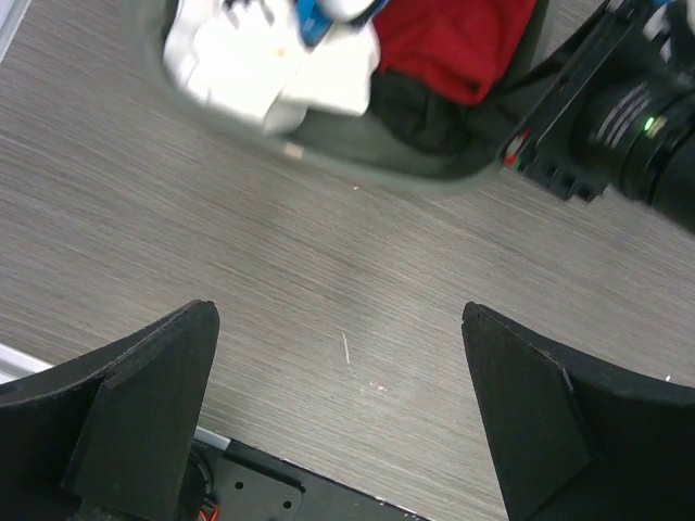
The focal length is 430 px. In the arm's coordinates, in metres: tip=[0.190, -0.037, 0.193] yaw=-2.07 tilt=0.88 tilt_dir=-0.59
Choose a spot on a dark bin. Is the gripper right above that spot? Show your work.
Dark bin: at (355, 149)
Going straight down, the gripper lands at: (314, 286)
Gap right in the picture ≈ 0.032 m
Gap up in the picture ≈ 0.106 m
Picture right, in the arm's axes = (cos(yaw), sin(yaw)) = (cos(-2.07), sin(-2.07)) = (-0.479, -0.878)
Picture up, in the arm's axes = (-sin(yaw), cos(yaw)) = (0.878, -0.479)
Move = gap right × picture right + gap up × picture up = 0.032 × (-0.479, -0.878) + 0.106 × (0.878, -0.479) = (0.078, -0.079) m
New position = tip + move = (0.190, -0.037) + (0.078, -0.079) = (0.268, -0.116) m
Length of the move = √(0.078² + (-0.079)²) = 0.111 m
Lined up (within 0.02 m)? 0.111 ≥ 0.02, so no
